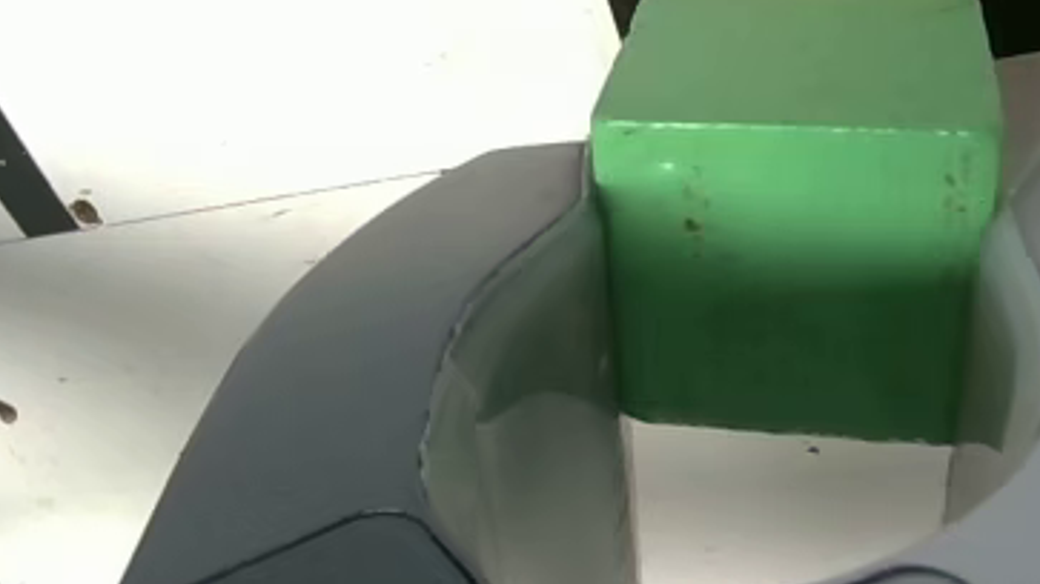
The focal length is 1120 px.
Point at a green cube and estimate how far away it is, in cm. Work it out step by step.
Position in the image: (795, 127)
Opposite edges: (603, 210), (992, 210)
Apparent size = 992 − 603 = 389 px
Real size ≈ 3.7 cm
Distance from the camera = focal length × real size ÷ apparent size = 1120 × 3.7 ÷ 389 = 10.7 cm
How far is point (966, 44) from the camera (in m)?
0.116
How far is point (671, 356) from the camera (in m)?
0.119
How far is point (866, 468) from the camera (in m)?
0.306
